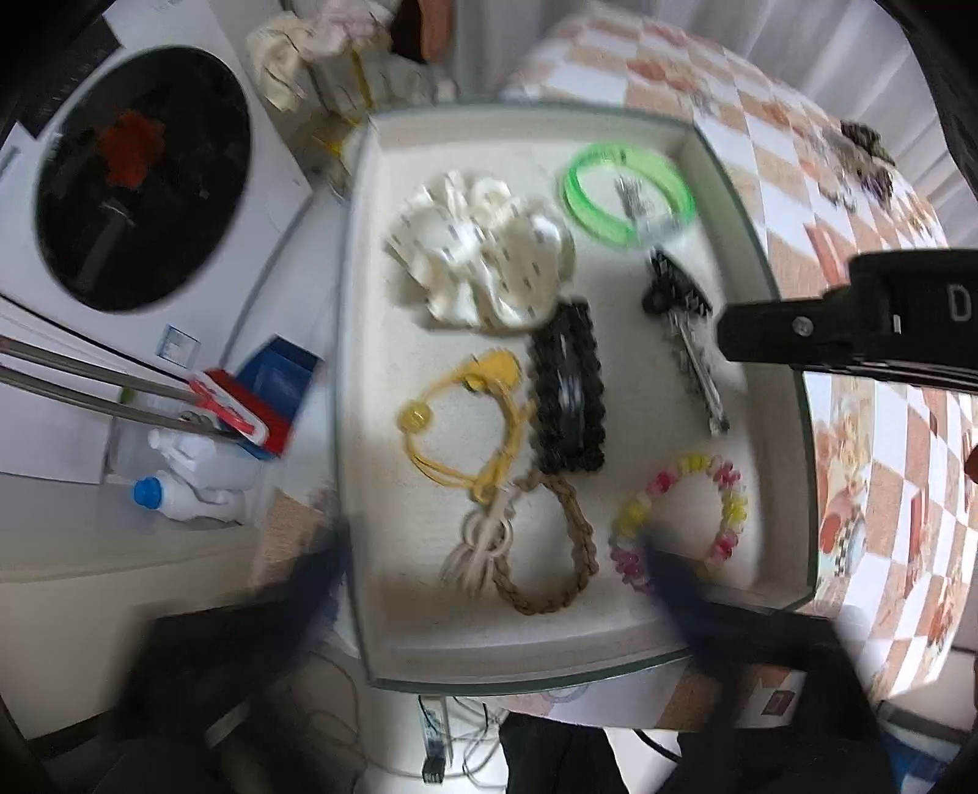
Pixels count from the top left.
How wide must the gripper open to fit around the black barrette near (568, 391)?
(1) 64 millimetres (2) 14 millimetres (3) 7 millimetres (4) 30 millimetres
4
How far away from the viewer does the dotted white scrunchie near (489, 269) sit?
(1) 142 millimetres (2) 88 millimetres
1
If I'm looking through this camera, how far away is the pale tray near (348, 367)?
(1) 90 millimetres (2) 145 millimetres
2
